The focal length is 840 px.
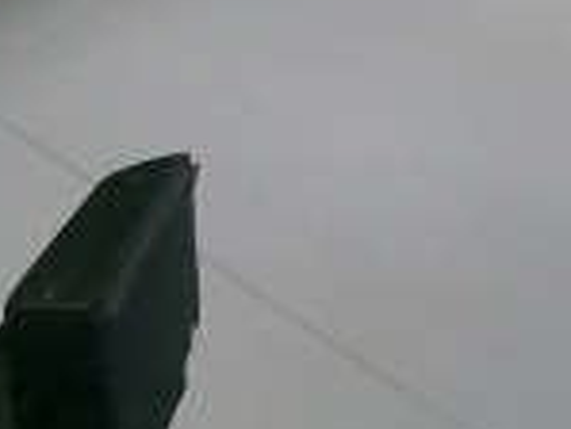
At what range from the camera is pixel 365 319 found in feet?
0.732

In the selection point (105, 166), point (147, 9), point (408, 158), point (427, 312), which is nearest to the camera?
point (427, 312)

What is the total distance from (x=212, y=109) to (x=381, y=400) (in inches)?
5.07

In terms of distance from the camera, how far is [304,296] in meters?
0.232

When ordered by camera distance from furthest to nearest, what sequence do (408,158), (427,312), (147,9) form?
(147,9)
(408,158)
(427,312)

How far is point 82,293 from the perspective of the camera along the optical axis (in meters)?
0.074

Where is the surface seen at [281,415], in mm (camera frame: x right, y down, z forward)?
(0, 50, 209)

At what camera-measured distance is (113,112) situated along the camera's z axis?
0.302 meters

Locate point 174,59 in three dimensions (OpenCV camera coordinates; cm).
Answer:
(-4.1, -5.9, 31.6)

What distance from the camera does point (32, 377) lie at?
0.074m

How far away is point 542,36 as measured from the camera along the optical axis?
11.27 inches

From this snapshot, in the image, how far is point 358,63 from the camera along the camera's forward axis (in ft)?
0.969

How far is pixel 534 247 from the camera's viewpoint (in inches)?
8.97

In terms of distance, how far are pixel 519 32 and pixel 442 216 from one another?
0.090m

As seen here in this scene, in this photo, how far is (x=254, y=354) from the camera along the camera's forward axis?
223 mm

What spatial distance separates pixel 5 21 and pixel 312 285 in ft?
0.657

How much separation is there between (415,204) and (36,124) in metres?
0.144

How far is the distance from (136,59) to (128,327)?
256 mm

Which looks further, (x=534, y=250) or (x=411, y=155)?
(x=411, y=155)

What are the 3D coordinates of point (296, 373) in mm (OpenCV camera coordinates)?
(4, 40, 216)

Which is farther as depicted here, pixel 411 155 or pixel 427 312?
pixel 411 155
